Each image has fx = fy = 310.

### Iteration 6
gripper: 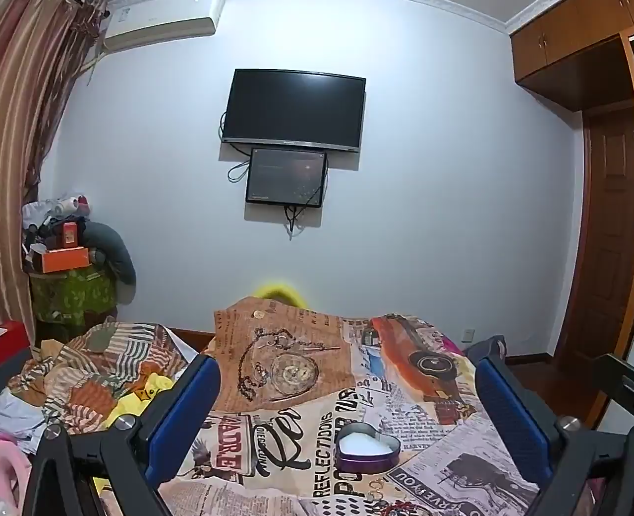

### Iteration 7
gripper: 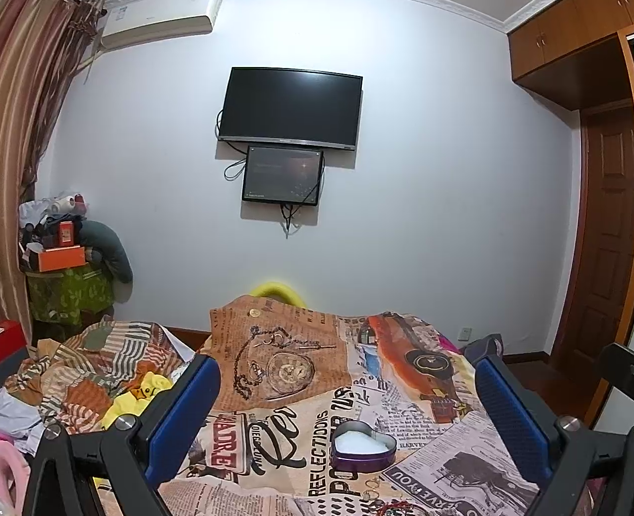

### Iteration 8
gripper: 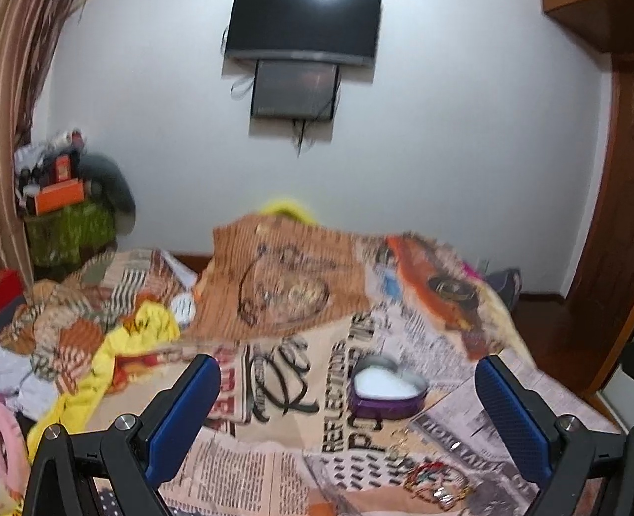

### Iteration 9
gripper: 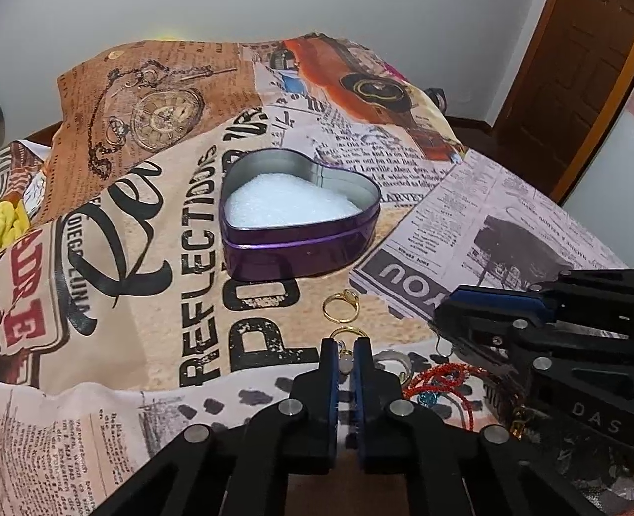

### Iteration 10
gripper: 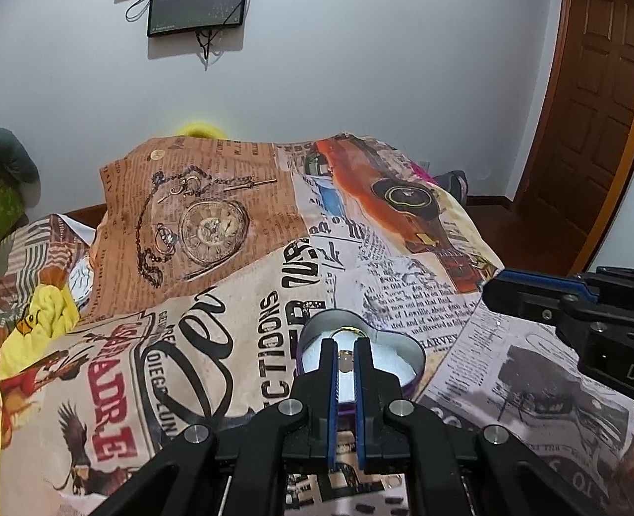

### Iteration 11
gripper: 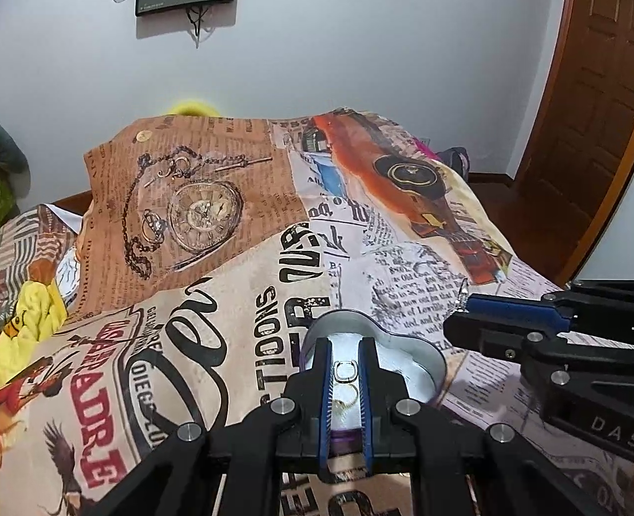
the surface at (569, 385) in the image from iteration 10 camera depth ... 0.20 meters
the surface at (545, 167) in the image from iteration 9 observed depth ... 1.47 meters
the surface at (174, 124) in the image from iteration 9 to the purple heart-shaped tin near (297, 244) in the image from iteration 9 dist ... 0.40 meters
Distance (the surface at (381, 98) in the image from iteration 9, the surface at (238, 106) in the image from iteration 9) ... 0.31 meters
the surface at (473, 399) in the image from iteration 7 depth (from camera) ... 0.69 meters
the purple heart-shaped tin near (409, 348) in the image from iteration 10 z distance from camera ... 0.23 meters
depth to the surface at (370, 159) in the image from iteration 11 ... 0.64 meters
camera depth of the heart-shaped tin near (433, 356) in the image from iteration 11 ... 0.19 meters
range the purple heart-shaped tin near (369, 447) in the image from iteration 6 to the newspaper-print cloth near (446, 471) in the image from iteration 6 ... 0.13 meters
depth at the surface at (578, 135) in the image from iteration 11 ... 1.22 meters
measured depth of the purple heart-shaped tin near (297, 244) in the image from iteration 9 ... 0.15 meters
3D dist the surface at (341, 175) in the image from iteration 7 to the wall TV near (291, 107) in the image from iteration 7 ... 0.46 meters
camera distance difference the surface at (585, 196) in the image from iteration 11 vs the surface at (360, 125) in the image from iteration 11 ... 0.59 meters
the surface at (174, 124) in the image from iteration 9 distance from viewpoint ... 0.42 meters
